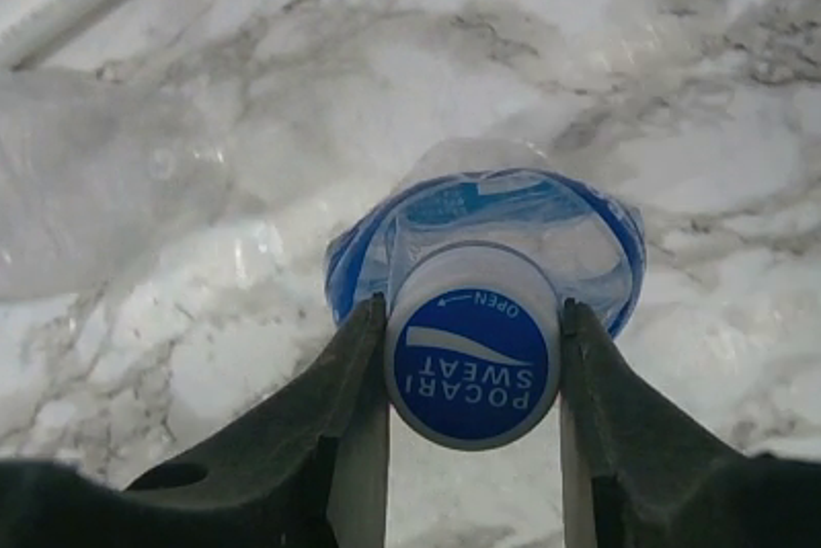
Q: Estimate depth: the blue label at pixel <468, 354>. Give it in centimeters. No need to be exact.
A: About 13 cm.
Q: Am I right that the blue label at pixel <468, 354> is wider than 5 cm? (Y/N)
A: N.
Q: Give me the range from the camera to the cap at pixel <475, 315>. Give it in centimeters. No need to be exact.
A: About 13 cm.
